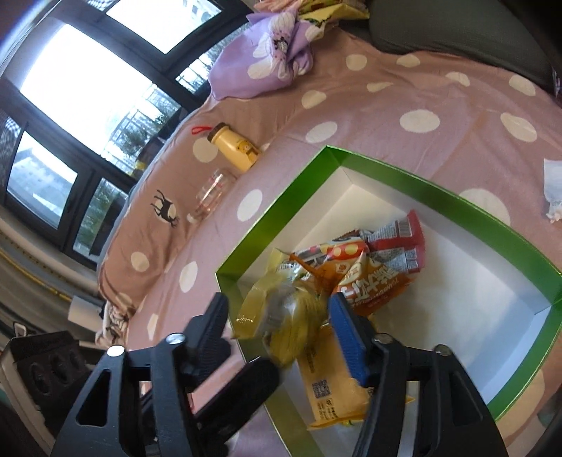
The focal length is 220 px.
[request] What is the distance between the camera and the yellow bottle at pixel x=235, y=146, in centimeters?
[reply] 47.7 cm
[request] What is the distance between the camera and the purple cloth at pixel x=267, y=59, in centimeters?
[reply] 36.6 cm
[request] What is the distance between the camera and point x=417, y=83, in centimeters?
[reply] 28.0 cm
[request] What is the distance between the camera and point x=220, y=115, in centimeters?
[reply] 47.5 cm
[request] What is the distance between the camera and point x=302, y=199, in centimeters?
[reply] 24.7 cm
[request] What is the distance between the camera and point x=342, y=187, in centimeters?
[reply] 26.1 cm
